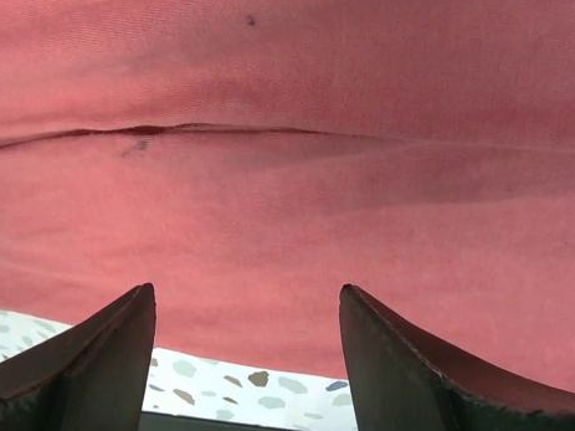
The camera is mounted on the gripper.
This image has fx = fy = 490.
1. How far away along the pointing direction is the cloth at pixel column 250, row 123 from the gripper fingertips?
Approximately 2 in
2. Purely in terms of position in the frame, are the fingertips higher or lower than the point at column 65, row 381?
Higher
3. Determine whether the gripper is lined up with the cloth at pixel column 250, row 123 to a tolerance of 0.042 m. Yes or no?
Yes
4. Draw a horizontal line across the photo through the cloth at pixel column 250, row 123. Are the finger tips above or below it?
Below
